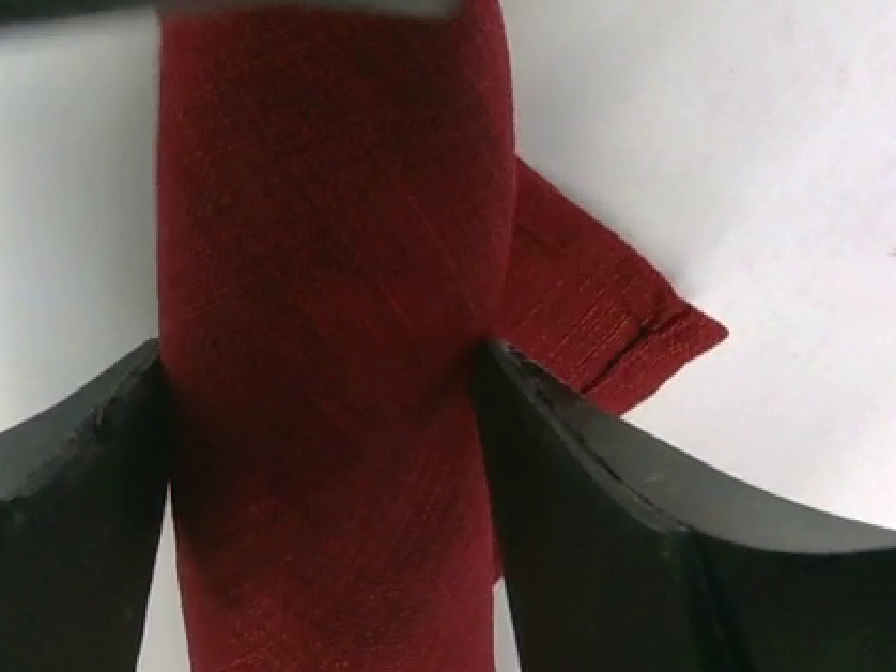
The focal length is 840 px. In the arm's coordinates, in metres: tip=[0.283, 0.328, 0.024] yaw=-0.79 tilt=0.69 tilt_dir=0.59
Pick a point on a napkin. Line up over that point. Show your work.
Napkin: at (334, 471)
Where the gripper would land: (321, 352)
Error right in the image ≈ -0.001 m
Error up in the image ≈ -0.013 m
Image right, in the arm's axes = (cos(yaw), sin(yaw)) = (cos(-0.79), sin(-0.79)) = (0.704, -0.710)
Image up, in the arm's axes = (-sin(yaw), cos(yaw)) = (0.710, 0.704)
Move = error right × image right + error up × image up = -0.001 × (0.704, -0.710) + (-0.013) × (0.710, 0.704) = (-0.010, -0.008) m
Goal = tip + move = (0.283, 0.328) + (-0.010, -0.008) = (0.273, 0.320) m
Length of the move = √((-0.010)² + (-0.008)²) = 0.013 m
Lined up before the move (within 0.02 m)? 0.013 < 0.02, so yes
